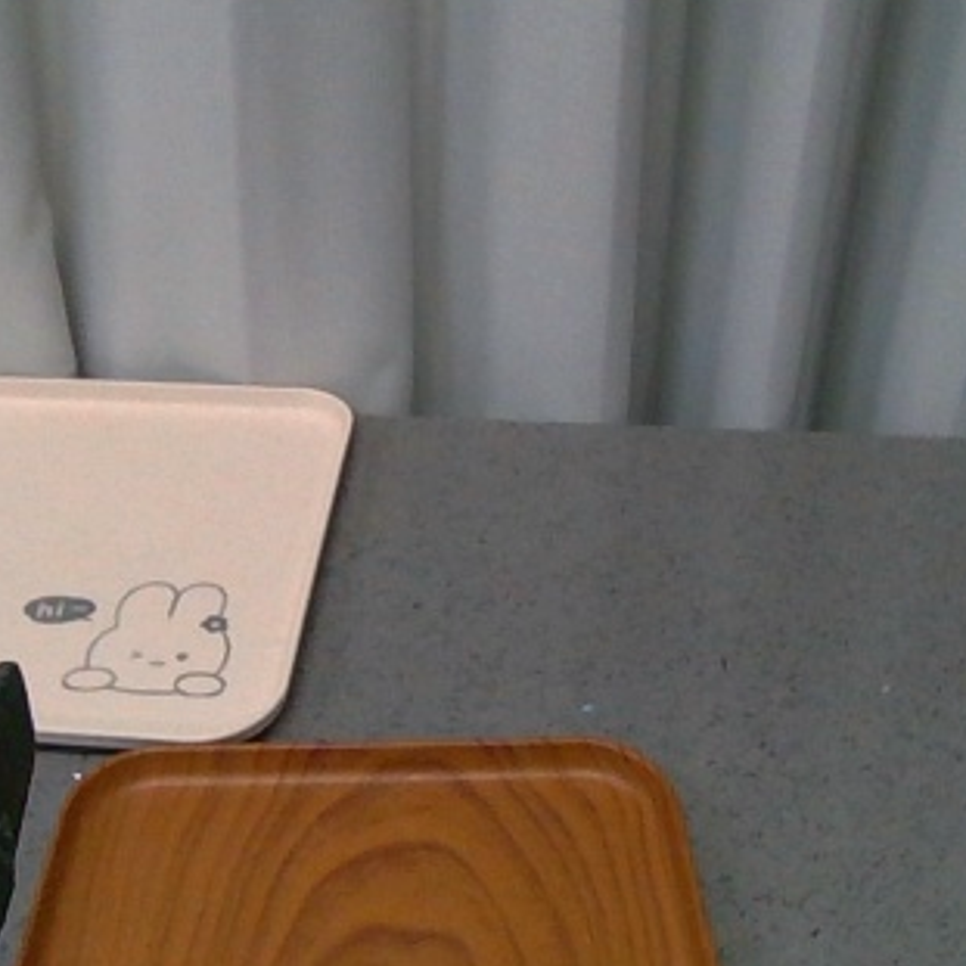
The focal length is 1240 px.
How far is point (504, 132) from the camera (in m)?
0.61
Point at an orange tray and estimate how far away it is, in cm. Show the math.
Pixel: (423, 942)
Opposite edges: (26, 942), (709, 942)
Span in the image = 709 - 26 = 683 px
Physical span: about 21.9 cm
Depth = focal length * physical span / span in the image = 1240 * 21.9 / 683 = 39.8 cm
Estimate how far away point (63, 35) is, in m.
0.60
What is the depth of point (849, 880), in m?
0.42
